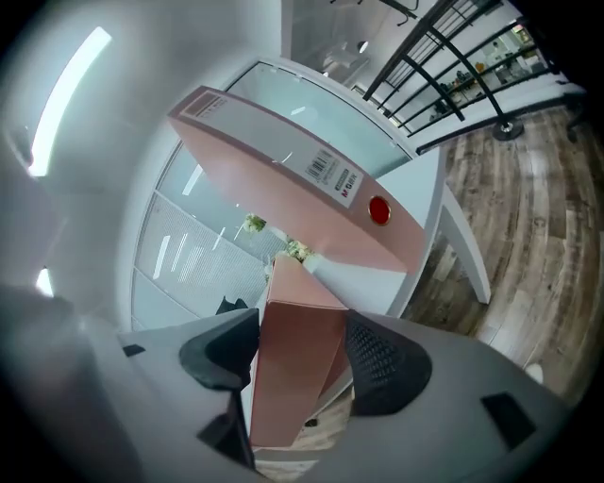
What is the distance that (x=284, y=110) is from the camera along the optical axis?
1.506m

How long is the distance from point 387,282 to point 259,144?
0.695 feet

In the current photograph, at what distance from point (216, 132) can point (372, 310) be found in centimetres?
25.9

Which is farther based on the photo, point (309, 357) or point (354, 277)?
point (354, 277)

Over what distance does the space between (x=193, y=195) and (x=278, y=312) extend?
1.652 meters

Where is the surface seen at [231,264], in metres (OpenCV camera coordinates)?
(-0.709, 0.247, 1.382)

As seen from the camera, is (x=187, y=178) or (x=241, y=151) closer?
(x=241, y=151)

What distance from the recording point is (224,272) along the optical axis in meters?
1.388

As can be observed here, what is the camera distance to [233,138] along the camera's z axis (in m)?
0.101

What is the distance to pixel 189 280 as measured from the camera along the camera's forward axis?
53.90 inches

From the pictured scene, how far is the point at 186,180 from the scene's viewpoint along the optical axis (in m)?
1.193

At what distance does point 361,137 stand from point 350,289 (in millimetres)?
2066

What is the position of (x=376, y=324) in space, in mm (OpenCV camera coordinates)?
(39, 43, 62)

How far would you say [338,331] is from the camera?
89 millimetres

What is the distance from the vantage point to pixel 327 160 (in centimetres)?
11.7

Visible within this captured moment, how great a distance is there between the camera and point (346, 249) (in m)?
0.199

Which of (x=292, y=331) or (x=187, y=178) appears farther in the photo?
(x=187, y=178)

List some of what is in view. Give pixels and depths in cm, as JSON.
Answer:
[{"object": "standing box", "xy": [302, 198], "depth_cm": 12.9}]
